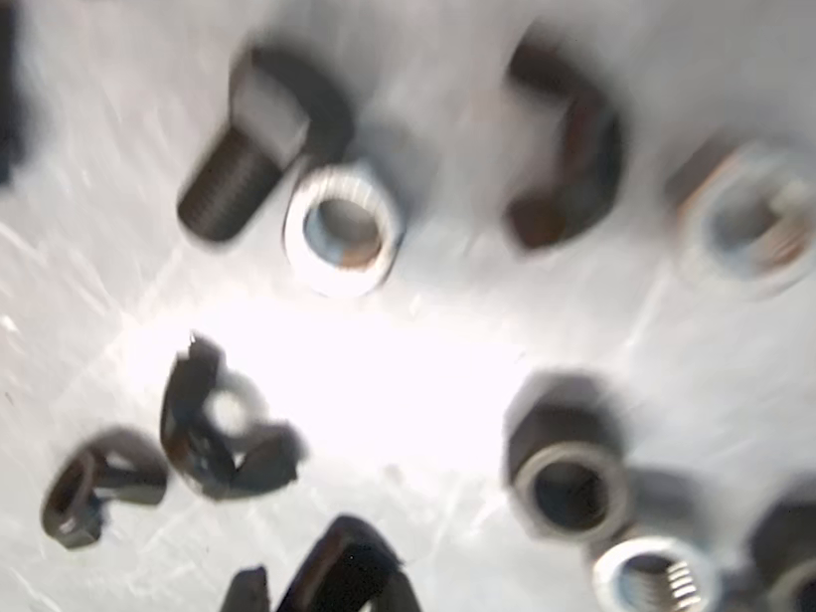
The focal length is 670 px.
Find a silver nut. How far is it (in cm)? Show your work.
Position in the image: (346, 218)
Edges: (330, 166), (356, 296)
Size in the image = sqrt((356 - 330)^2 + (296 - 166)^2) = 133 px
Physical size: about 2.6 cm
Distance from the camera = focal length * physical size / size in the image = 670 * 2.6 / 133 = 13.1 cm
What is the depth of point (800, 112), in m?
0.120
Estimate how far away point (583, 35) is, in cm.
12.5
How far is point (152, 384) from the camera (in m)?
0.170
